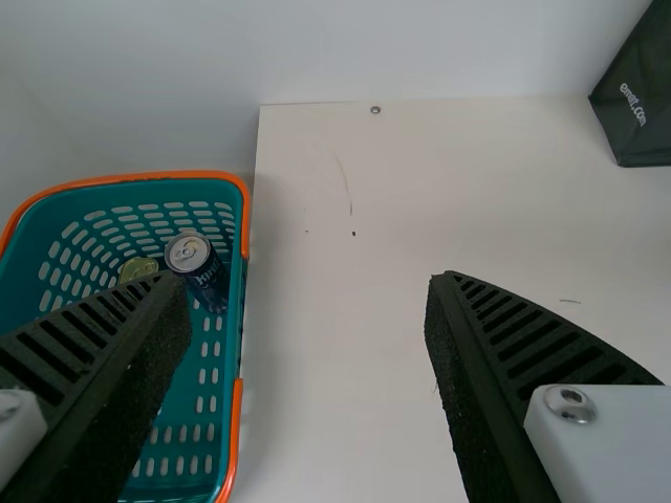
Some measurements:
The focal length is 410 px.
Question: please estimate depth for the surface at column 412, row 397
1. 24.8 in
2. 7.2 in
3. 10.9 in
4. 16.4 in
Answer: 4.

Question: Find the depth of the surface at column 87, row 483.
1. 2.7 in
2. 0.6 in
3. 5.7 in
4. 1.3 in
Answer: 1.

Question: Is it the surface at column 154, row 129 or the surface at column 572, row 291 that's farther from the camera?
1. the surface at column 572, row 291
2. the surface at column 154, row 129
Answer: 2.

